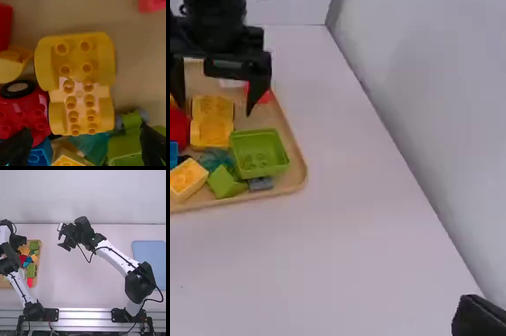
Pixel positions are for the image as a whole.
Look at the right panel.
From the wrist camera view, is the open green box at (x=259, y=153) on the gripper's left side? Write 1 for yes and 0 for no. 1
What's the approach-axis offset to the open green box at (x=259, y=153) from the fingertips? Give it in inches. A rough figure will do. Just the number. 14
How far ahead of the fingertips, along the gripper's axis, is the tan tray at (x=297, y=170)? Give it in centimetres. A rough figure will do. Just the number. 37
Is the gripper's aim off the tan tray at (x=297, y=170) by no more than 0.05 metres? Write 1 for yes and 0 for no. 0
